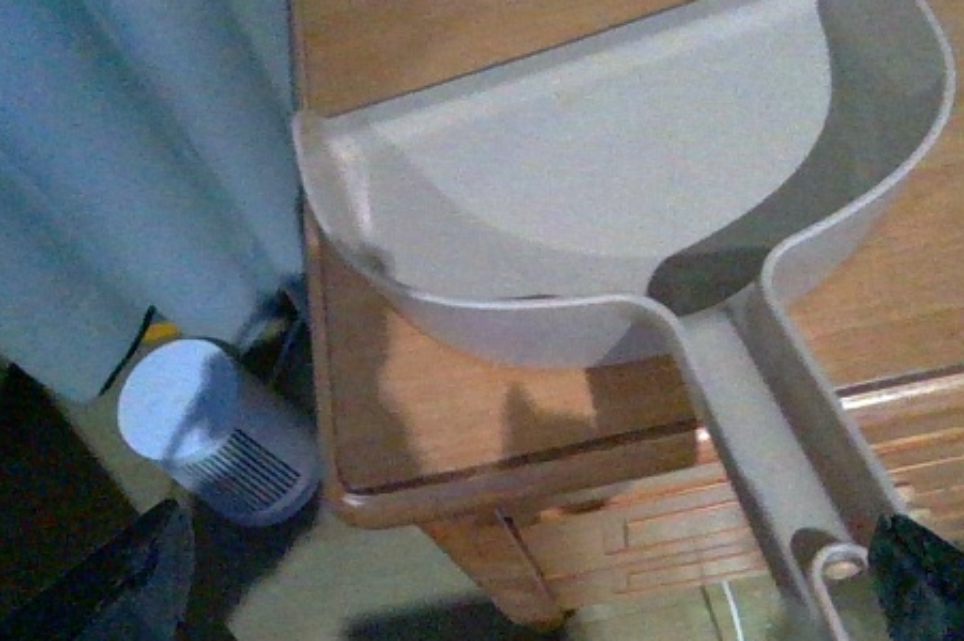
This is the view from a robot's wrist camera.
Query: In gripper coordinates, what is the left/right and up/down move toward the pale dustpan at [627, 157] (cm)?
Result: right: 6.0; down: 3.0
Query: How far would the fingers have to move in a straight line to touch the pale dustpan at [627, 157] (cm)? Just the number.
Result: 26.5
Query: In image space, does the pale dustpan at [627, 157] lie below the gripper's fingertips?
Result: no
